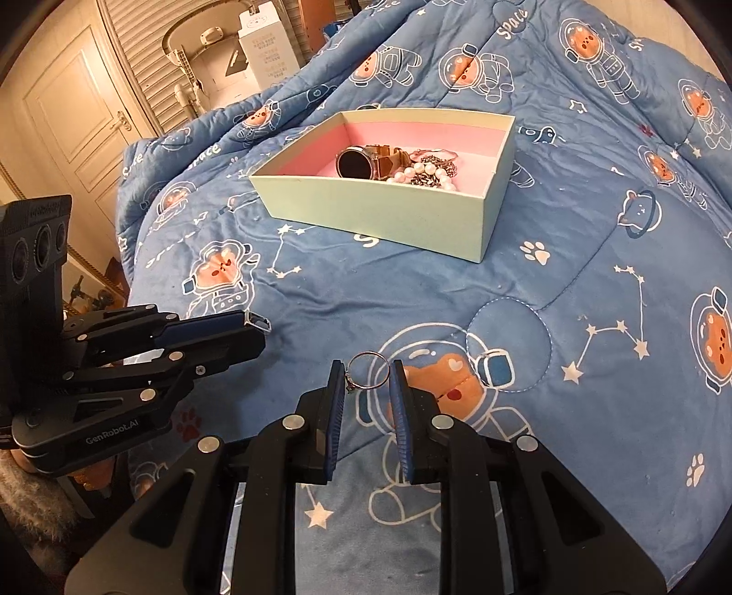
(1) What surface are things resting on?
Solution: They are on a blue patterned quilt.
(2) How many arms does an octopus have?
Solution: Eight arms.
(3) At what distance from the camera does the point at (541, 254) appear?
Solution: That's 0.158 m.
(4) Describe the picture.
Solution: Black gripper jaws hold a thin ring over a blue quilt with cartoon astronaut bears, with a second gripper at the left and an open box of jewelry and a watch behind.
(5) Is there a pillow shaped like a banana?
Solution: No, there isn't one.
